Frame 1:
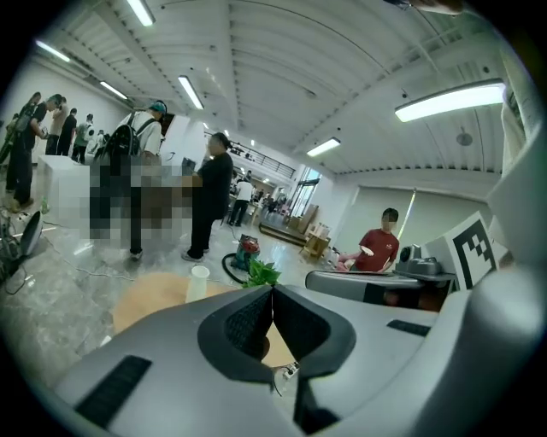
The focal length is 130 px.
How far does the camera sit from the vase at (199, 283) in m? 0.50 metres
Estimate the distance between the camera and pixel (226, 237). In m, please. 2.60 metres
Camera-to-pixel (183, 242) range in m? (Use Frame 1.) 1.74 metres
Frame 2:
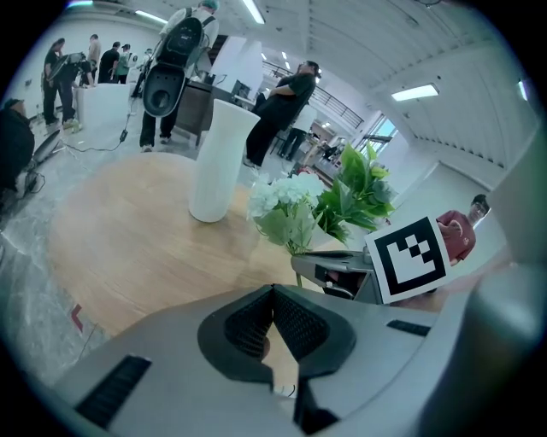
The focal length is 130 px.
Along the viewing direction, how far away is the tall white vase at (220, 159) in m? 0.20 metres
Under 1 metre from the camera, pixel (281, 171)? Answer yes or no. no
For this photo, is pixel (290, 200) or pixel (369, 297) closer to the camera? pixel (369, 297)
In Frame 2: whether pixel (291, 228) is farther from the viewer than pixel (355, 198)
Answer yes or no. no
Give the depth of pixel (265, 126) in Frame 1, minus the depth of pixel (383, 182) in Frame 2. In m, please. 2.92 metres
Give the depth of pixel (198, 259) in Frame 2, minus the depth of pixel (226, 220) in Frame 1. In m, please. -3.39 metres
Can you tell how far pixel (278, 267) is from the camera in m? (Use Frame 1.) 2.35 metres
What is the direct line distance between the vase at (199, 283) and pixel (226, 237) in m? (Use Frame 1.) 2.20 metres
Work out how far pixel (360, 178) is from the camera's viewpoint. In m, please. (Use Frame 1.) 3.42 metres
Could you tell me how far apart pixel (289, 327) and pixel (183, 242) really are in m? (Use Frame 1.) 2.18 metres
